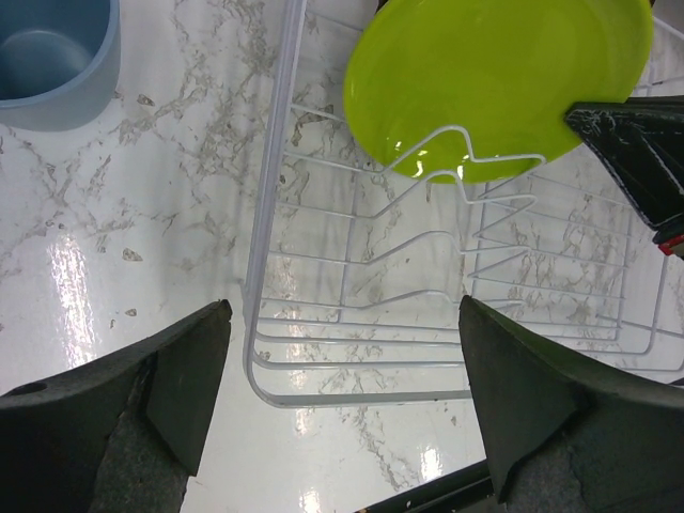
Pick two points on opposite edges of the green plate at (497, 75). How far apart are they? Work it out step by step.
Real size ~ 15.4 cm
Edges: (343, 91), (632, 91)
Apparent size = 632 - 343 = 289 px
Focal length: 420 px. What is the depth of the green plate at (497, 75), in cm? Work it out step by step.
Distance = focal length * real size / apparent size = 420 * 15.4 / 289 = 22.4 cm
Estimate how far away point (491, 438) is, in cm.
11.7
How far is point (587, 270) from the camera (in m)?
0.412
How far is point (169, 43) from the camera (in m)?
0.243
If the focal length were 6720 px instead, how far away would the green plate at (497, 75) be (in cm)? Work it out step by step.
Distance = focal length * real size / apparent size = 6720 * 15.4 / 289 = 358.1 cm
